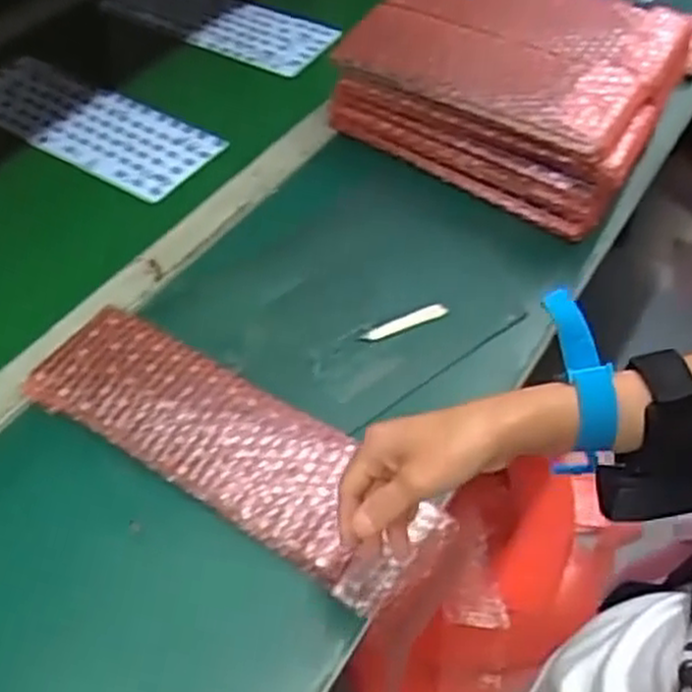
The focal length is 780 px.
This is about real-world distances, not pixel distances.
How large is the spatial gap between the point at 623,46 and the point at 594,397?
46.8cm

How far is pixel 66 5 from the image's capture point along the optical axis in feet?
4.391

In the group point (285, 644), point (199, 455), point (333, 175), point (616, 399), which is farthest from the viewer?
point (333, 175)

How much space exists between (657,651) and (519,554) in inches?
37.78

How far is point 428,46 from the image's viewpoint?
2.568 ft

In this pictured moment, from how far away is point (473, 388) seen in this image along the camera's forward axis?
2.140 ft

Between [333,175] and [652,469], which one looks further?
[333,175]

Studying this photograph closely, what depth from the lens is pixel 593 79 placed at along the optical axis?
0.730 meters

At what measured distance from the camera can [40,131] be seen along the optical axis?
819 millimetres

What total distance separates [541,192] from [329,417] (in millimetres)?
308

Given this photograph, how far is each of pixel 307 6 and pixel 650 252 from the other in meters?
0.947

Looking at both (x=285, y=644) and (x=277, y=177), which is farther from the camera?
(x=277, y=177)

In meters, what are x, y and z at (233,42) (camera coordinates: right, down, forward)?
(-0.143, -0.386, 0.972)

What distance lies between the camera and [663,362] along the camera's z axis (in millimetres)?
430

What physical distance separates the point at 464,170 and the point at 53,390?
0.444m

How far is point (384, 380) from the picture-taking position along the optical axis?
63.7 cm

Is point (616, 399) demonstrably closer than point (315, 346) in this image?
Yes

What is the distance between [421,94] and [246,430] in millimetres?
385

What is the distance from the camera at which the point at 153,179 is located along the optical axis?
78.5 centimetres

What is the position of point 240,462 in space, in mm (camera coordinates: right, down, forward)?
(-77, 84, 565)

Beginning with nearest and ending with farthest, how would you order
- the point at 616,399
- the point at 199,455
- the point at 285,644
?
the point at 616,399 → the point at 199,455 → the point at 285,644

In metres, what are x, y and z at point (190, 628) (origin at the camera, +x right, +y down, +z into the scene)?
(-0.127, 0.228, 0.637)

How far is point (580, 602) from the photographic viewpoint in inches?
50.65
